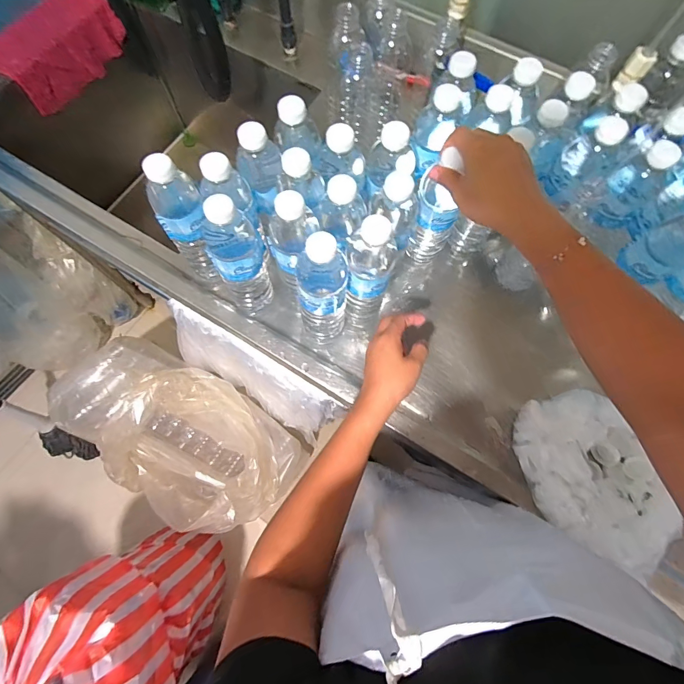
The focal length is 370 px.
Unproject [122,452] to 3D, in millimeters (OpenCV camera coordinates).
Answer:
(-615, 311, 1022)

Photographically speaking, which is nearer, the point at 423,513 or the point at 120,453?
the point at 423,513

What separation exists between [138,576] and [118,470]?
1.001 ft

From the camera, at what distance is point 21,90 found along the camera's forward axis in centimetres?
73.3

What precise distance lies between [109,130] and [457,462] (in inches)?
42.47

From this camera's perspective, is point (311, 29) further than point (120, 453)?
No

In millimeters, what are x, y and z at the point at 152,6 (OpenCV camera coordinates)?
(-411, -728, 792)

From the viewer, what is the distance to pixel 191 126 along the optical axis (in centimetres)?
108.1

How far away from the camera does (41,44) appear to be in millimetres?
732

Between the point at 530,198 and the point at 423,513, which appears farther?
the point at 423,513

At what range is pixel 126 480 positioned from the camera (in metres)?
1.03

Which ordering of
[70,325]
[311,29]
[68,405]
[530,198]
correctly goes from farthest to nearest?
[70,325]
[68,405]
[311,29]
[530,198]

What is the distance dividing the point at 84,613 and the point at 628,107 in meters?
1.14

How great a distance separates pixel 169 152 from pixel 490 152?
42.52 inches

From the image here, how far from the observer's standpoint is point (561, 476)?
1.499 feet

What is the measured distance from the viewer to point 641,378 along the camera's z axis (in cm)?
29.1

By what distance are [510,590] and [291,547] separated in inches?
7.85

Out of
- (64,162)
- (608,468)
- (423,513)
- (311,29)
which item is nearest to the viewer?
(423,513)

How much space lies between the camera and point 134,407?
95.1 cm

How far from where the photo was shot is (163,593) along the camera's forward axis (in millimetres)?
831

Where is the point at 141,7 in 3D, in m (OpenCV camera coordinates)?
(-0.437, -0.728, 0.795)

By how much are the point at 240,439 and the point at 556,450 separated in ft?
2.39

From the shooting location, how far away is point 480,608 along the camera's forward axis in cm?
21.4
